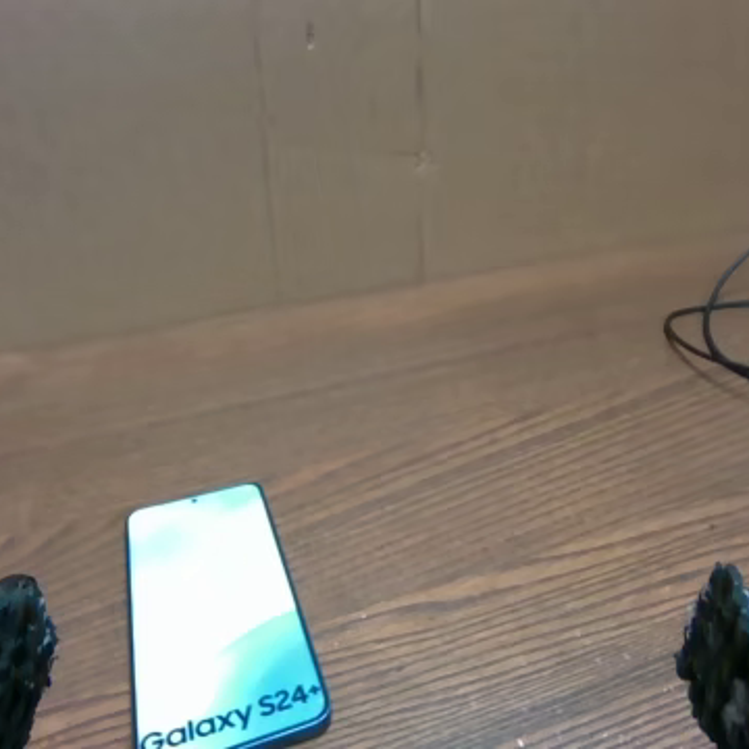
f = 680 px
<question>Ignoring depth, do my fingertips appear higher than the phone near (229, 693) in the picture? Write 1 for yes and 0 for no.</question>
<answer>1</answer>
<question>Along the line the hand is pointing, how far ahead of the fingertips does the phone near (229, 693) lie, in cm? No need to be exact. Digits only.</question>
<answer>11</answer>
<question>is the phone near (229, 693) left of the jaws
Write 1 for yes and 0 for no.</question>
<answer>1</answer>
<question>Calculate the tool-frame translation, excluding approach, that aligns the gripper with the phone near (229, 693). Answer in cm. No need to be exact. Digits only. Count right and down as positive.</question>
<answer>[-6, 16]</answer>
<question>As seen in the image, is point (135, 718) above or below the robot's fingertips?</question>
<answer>below</answer>
